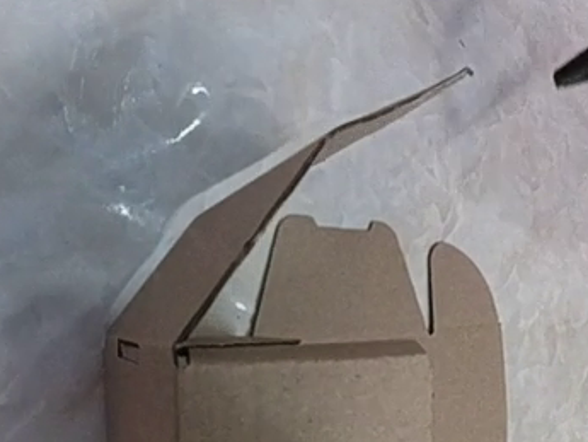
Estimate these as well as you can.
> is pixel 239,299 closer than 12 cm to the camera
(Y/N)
N
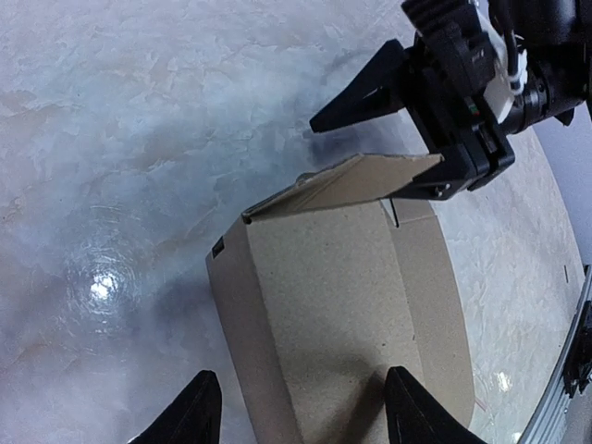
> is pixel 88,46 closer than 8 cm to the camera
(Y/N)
N
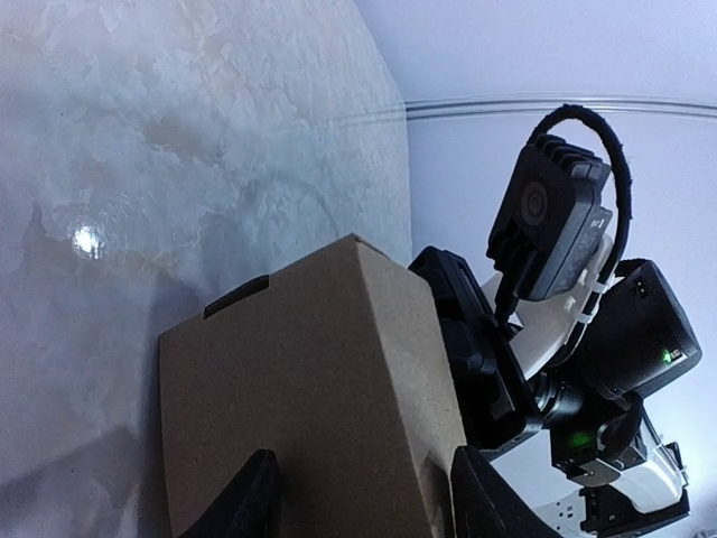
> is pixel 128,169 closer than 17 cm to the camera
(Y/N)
Y
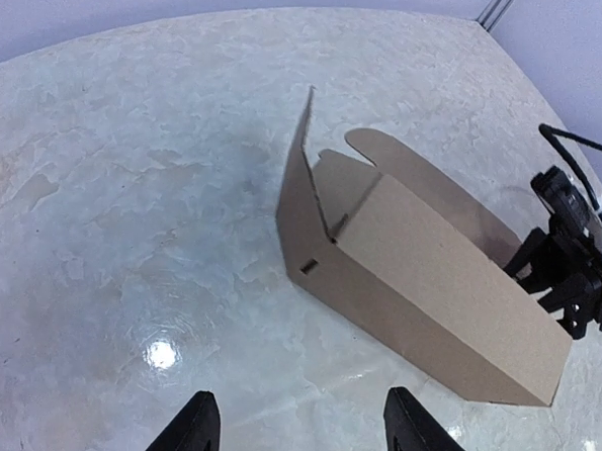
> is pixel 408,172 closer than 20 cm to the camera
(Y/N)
N
